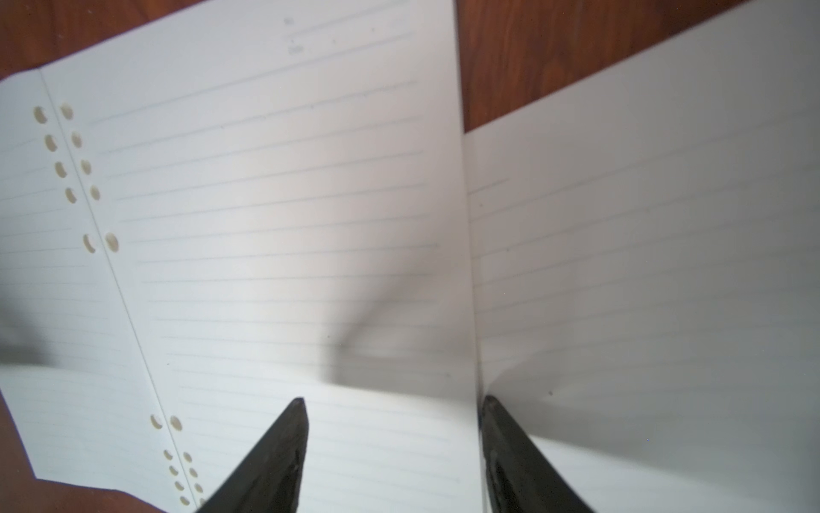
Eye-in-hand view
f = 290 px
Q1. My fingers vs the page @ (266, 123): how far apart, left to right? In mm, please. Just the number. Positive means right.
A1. -42

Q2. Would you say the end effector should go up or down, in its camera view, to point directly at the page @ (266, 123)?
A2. up

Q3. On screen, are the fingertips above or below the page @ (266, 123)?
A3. below

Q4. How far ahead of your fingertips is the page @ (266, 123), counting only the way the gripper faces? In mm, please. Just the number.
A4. 32

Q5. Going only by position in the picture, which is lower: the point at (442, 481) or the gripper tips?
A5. the point at (442, 481)

